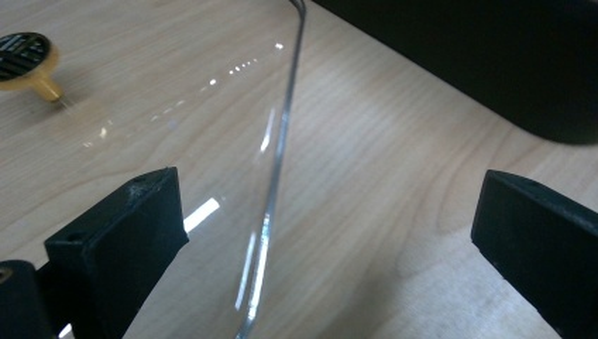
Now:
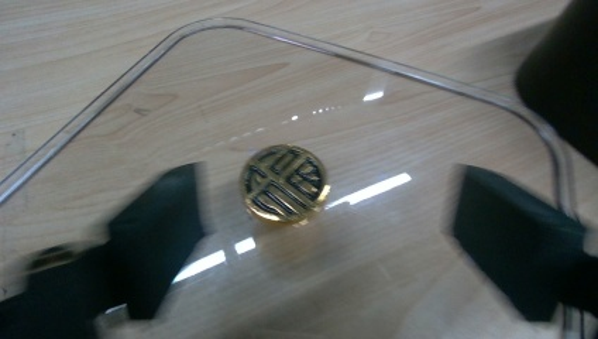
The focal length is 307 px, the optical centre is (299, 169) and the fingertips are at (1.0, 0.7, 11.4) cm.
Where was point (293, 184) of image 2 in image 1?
[22, 57]
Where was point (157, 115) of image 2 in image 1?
out of view
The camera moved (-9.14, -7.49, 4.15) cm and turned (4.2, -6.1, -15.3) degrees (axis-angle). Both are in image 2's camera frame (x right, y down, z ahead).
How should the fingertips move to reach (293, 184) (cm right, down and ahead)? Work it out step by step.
Same point in image 1: (22, 57)
Lens distortion: small
Corrected for the turn = (22, 57) rotated by (-4.2, 6.1, 15.3) degrees = (114, 32)
Disparity in x = 114 - 293 = -179 px
Pixels from centre = 114 - 299 = -185 px
Depth = (focal length * move right - pixels from centre * move ahead) / disparity = (307 * (-9.14) - (-185) * 4.15) / (-179) = (-2805.98 - (-767.75)) / (-179) = -2038.23 / (-179) = 11.4 cm
Right of the camera = (x - centre x) * depth / focal length = (293 - 299) * 11.4 / 307 = -0.2 cm
Down from the camera = (y - centre y) * depth / focal length = (184 - 169) * 11.4 / 307 = 0.6 cm
Offset = (right, down, depth) - fingertips = (-0.2, 0.6, 11.4) - (1.0, 0.7, 11.4) = (-1.2, -0.1, 0.0) cm
Between the fingers? yes
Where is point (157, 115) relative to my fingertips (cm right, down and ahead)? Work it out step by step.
Same point in image 1: out of view, so can't triangulate
Depth by eye: about 17.3 cm
Right of the camera = (x - centre x) * depth / focal length = (157 - 299) * 17.3 / 307 = -8.0 cm
Down from the camera = (y - centre y) * depth / focal length = (115 - 169) * 17.3 / 307 = -3.0 cm
Offset = (right, down, depth) - fingertips = (-8.0, -3.0, 17.3) - (1.0, 0.7, 11.4) = (-9.0, -3.7, 5.9) cm
Between the fingers? no
